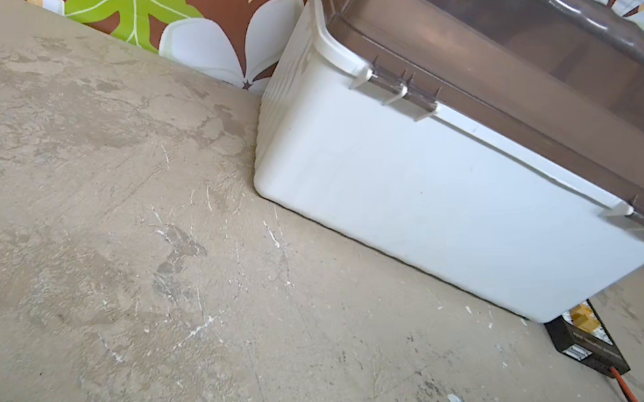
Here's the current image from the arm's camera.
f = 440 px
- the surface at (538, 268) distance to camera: 428 millimeters
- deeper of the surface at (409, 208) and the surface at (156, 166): the surface at (409, 208)
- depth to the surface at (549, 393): 421 millimeters
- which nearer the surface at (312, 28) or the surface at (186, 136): the surface at (312, 28)
